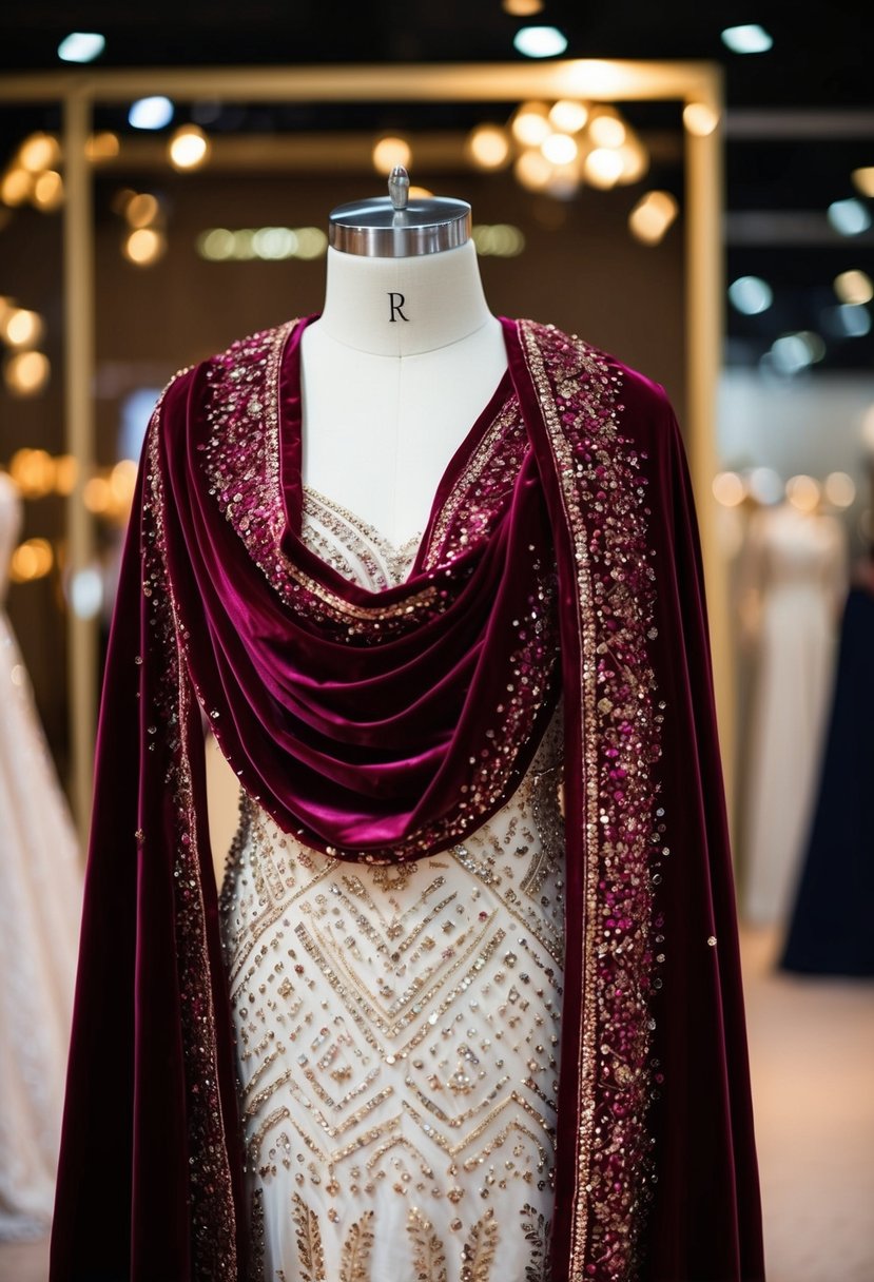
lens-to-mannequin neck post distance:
155 cm
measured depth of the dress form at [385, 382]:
154 cm
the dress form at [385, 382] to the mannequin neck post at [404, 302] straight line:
6 cm
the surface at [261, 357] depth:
156 cm
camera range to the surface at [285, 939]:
146 cm
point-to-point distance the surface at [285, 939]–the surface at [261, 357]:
39 cm
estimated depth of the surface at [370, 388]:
154 cm
